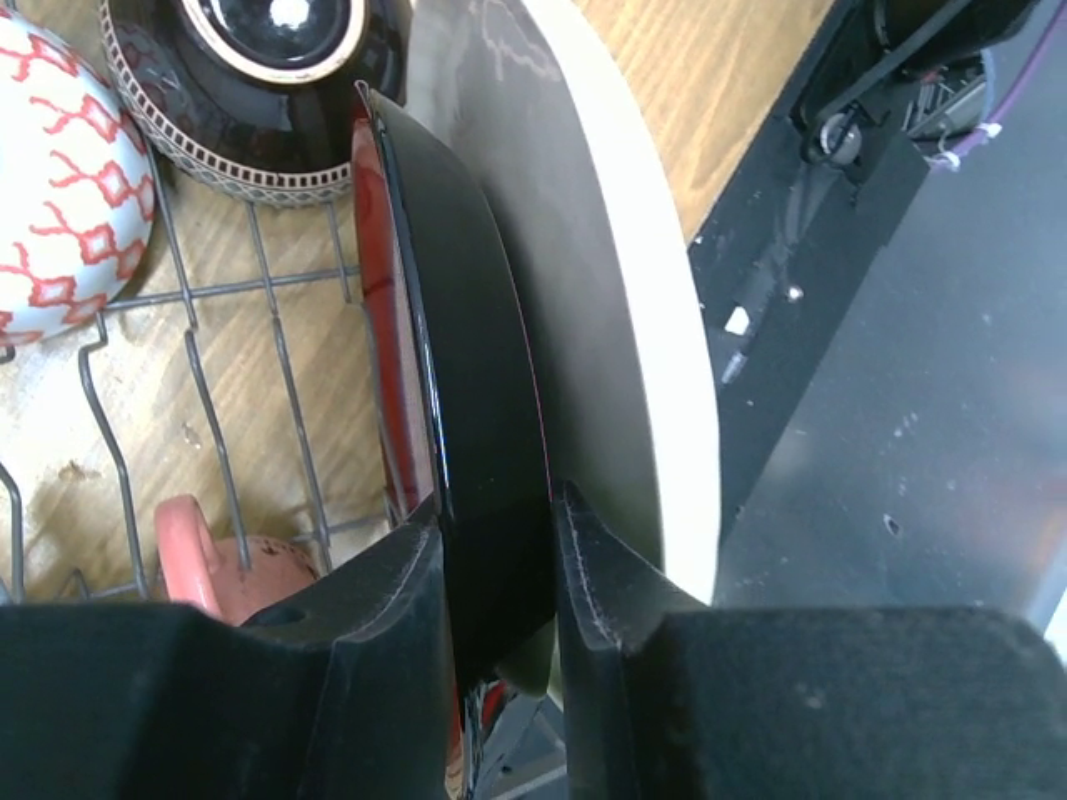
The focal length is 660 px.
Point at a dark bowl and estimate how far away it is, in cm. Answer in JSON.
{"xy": [457, 390], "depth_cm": 11.2}
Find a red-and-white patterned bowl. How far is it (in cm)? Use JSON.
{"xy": [75, 174], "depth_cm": 20.1}
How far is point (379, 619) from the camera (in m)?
0.07
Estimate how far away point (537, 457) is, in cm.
12.3
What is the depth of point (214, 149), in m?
0.22
